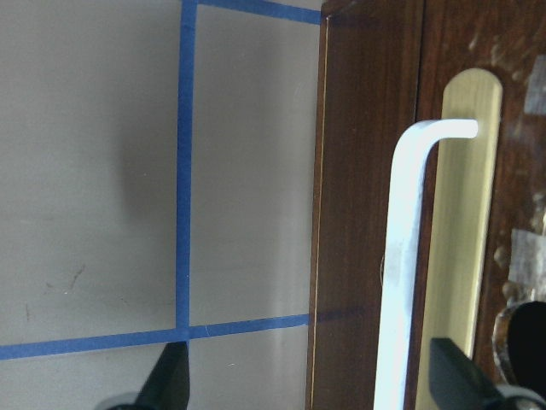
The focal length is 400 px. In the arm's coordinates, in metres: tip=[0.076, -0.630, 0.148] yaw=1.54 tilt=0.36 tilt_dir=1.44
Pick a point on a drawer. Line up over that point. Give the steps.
Drawer: pixel (367, 171)
Going straight down, the gripper lands at: (222, 255)
Gap right in the picture ≈ 0.077 m
Gap up in the picture ≈ 0.064 m
Picture right, in the arm's axes = (cos(yaw), sin(yaw)) = (cos(1.54), sin(1.54)) = (0.031, 1.000)
Picture up, in the arm's axes = (-sin(yaw), cos(yaw)) = (-1.000, 0.031)
Move = gap right × picture right + gap up × picture up = 0.077 × (0.031, 1.000) + 0.064 × (-1.000, 0.031) = (-0.062, 0.079) m
Goal = tip + move = (0.076, -0.630) + (-0.062, 0.079) = (0.014, -0.551) m
Distance to move = √((-0.062)² + 0.079²) = 0.100 m
Lined up to begin with (within 0.02 m)? 0.100 ≥ 0.02, so no
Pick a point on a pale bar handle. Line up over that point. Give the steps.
Pale bar handle: pixel (403, 257)
Going straight down, the gripper lands at: (222, 255)
Gap right in the picture ≈ 0.041 m
Gap up in the picture ≈ 0.034 m
Picture right, in the arm's axes = (cos(yaw), sin(yaw)) = (cos(1.54), sin(1.54)) = (0.031, 1.000)
Picture up, in the arm's axes = (-sin(yaw), cos(yaw)) = (-1.000, 0.031)
Move = gap right × picture right + gap up × picture up = 0.041 × (0.031, 1.000) + 0.034 × (-1.000, 0.031) = (-0.033, 0.042) m
Goal = tip + move = (0.076, -0.630) + (-0.033, 0.042) = (0.043, -0.588) m
Distance to move = √((-0.033)² + 0.042²) = 0.053 m
Lined up to begin with (within 0.02 m)? 0.053 ≥ 0.02, so no
